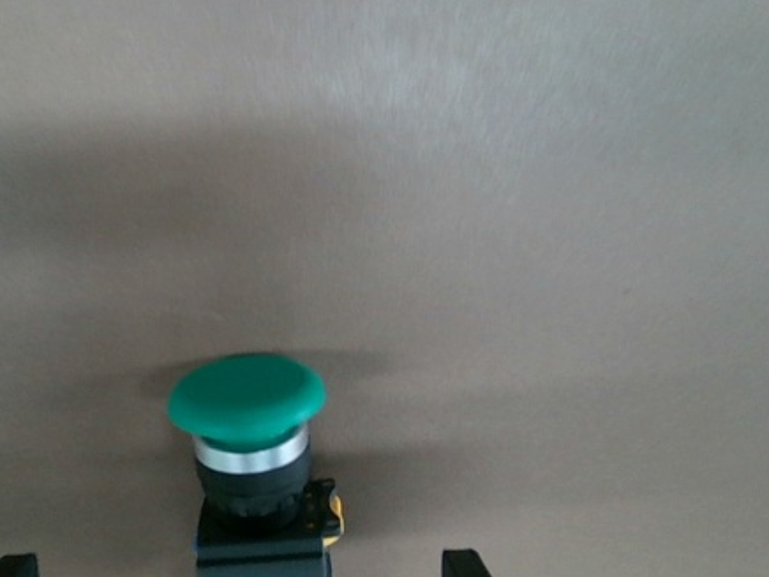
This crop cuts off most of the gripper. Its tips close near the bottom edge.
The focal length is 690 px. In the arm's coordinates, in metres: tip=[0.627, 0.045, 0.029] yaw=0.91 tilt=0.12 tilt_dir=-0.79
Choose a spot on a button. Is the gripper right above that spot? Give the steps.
Button: at (249, 401)
Spot straight below the gripper: (243, 550)
Offset right in the picture ≈ 0.002 m
Offset up in the picture ≈ 0.037 m
Picture right, in the arm's axes = (cos(yaw), sin(yaw)) = (cos(0.91), sin(0.91)) = (0.614, 0.790)
Picture up, in the arm's axes = (-sin(yaw), cos(yaw)) = (-0.790, 0.614)
Move = offset right × picture right + offset up × picture up = 0.002 × (0.614, 0.790) + 0.037 × (-0.790, 0.614) = (-0.028, 0.024) m
Goal = tip + move = (0.627, 0.045) + (-0.028, 0.024) = (0.599, 0.069) m
Length of the move = √((-0.028)² + 0.024²) = 0.037 m
Lined up (within 0.02 m)? 0.037 ≥ 0.02, so no
